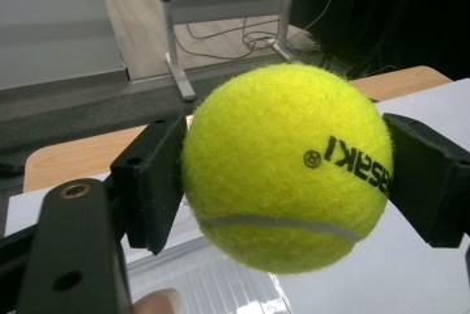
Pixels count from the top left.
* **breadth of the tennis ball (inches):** 2.7
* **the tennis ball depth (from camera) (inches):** 3.0
